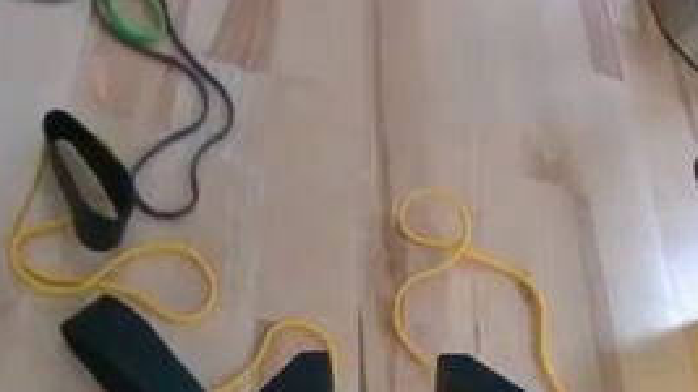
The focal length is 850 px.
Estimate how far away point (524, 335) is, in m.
0.380
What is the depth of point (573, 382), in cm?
37.7
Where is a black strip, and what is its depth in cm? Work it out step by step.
Position in the image: (98, 223)
Edge pixels: (67, 112), (119, 244)
Span in pixels = √((119 − 67)² + (244 − 112)²) = 142 px
True span ≈ 5.6 cm
Distance from the camera = focal length × true span ÷ span in pixels = 850 × 5.6 ÷ 142 = 33.5 cm
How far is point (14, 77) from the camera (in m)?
0.347
